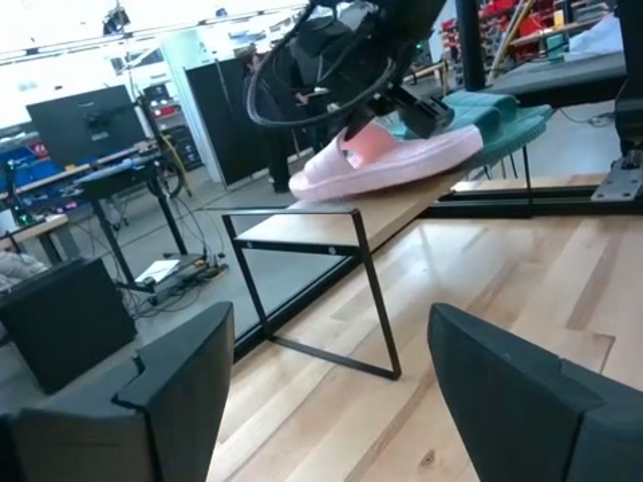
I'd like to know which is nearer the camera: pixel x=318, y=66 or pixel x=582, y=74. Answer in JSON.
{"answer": "pixel x=318, y=66"}
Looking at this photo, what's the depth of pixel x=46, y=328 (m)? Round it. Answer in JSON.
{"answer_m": 2.2}
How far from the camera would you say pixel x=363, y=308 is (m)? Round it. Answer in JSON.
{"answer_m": 0.6}
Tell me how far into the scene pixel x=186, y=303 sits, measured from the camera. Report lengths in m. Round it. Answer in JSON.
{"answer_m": 2.9}
